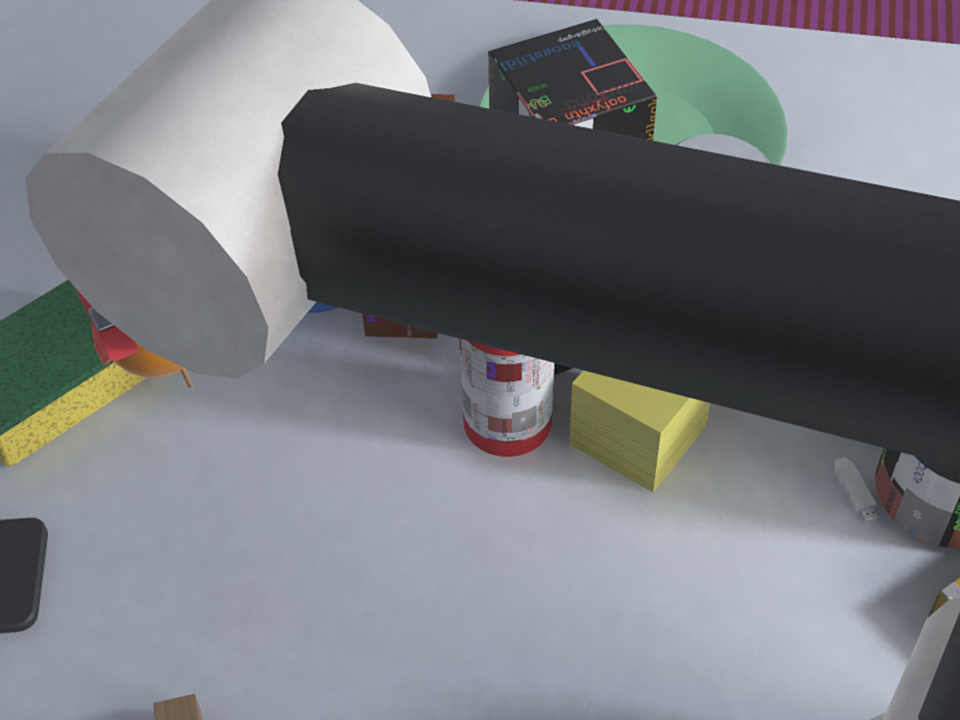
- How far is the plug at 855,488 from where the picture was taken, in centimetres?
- About 85 cm.
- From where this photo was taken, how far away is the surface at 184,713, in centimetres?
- About 75 cm.
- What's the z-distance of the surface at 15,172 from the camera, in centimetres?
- About 103 cm.
